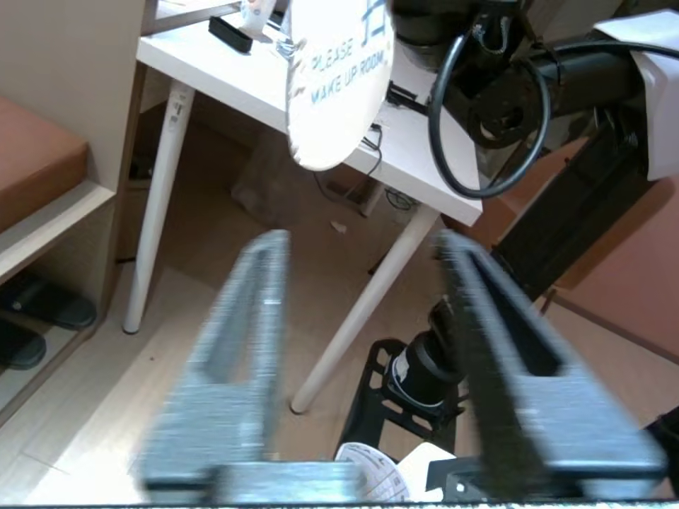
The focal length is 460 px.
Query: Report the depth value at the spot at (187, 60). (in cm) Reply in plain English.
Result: Measured from the camera, the spot at (187, 60) is 70.4 centimetres away.
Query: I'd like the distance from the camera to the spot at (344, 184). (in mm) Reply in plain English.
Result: Relative to the camera, the spot at (344, 184) sits at a depth of 2099 millimetres.
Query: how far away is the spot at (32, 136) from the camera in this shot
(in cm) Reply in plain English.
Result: Relative to the camera, the spot at (32, 136) sits at a depth of 75.0 centimetres.
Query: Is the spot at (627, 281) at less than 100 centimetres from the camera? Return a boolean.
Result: false
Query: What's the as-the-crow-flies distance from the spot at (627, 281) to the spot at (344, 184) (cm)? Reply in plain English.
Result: The vector from the spot at (627, 281) to the spot at (344, 184) has a length of 137.7 centimetres.
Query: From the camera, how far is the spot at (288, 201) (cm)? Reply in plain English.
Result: In camera coordinates, the spot at (288, 201) has a depth of 175.1 centimetres.
